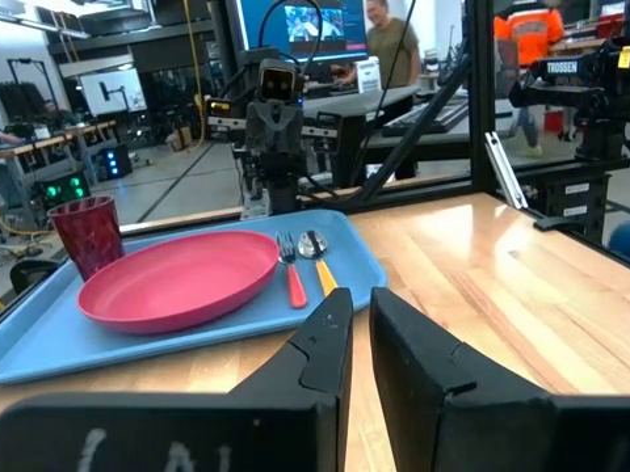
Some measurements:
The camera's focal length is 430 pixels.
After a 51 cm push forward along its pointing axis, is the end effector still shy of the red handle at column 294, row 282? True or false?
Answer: false
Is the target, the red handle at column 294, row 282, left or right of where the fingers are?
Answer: Left, that's it.
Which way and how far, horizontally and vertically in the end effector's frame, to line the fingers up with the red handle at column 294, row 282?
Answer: Move 4.2 cm left and 17.3 cm down.
